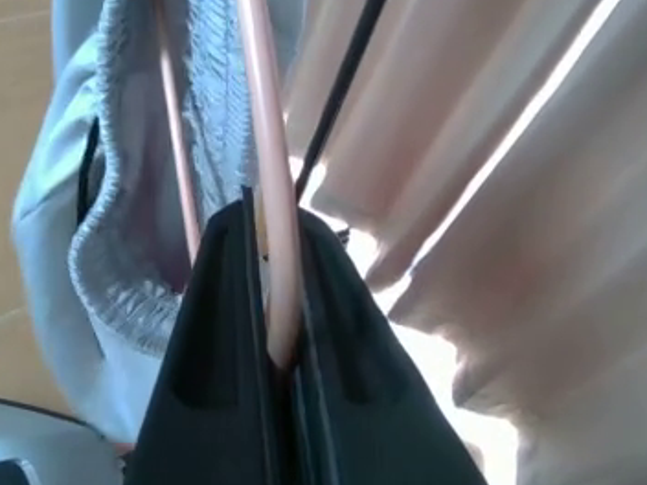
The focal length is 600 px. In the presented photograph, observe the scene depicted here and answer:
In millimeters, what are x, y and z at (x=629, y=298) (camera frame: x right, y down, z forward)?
(354, 66, 769)

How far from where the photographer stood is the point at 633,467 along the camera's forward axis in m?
0.874

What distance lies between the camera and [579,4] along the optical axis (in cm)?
65.1

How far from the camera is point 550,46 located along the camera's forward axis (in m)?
0.698

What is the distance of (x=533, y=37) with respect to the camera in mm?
707

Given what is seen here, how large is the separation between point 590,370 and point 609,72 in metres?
0.407

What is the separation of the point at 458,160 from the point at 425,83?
11.9 cm

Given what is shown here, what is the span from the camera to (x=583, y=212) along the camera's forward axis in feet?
2.519

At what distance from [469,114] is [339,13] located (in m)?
0.258

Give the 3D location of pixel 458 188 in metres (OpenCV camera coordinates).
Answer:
(0.192, -0.078, 0.918)

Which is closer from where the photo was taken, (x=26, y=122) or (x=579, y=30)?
(x=579, y=30)

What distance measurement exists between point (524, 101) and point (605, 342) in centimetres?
32.4

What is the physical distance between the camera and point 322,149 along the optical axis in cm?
115.5

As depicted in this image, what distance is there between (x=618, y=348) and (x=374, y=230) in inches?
18.14

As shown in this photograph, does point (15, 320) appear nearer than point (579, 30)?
No

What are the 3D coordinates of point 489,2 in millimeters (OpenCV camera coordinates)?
(187, -276, 728)

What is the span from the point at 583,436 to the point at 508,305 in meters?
0.209

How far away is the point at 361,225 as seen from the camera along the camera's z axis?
3.875 ft

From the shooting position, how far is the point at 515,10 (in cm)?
70.9

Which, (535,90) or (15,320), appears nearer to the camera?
(535,90)

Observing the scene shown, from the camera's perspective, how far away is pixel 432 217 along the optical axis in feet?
3.259
